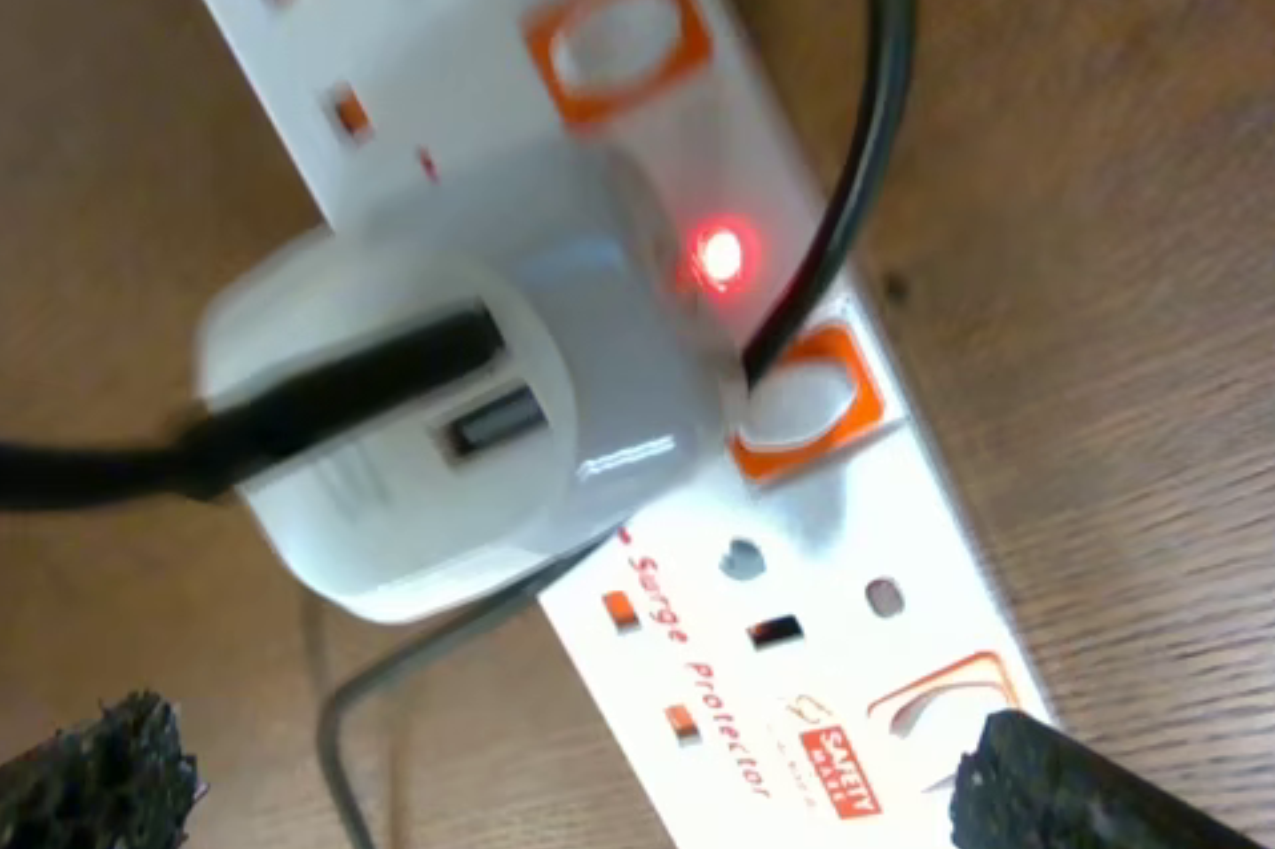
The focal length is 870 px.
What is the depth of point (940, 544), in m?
0.123
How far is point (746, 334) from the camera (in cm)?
11.8
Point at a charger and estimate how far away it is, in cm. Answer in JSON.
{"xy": [493, 472], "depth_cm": 9.8}
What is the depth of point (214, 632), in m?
0.210
